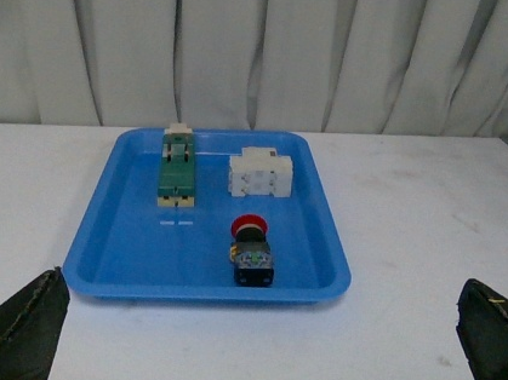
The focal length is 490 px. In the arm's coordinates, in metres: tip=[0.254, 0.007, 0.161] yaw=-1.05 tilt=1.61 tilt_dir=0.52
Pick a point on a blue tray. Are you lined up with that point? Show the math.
Blue tray: pixel (135, 249)
Where the gripper would land if lowered vertically: below the image
Offset right in the image ≈ -0.085 m
Offset up in the image ≈ 0.338 m
Image right, in the arm's axes = (cos(yaw), sin(yaw)) = (cos(-1.05), sin(-1.05)) = (0.498, -0.867)
Image up, in the arm's axes = (-sin(yaw), cos(yaw)) = (0.867, 0.498)
Move = offset right · image right + offset up · image up = -0.085 · (0.498, -0.867) + 0.338 · (0.867, 0.498) = (0.251, 0.242) m
Target = tip + move = (0.254, 0.007) + (0.251, 0.242) = (0.505, 0.249) m
Distance to move = √(0.251² + 0.242²) = 0.349 m
Lined up (within 0.02 m)? 0.349 ≥ 0.02, so no
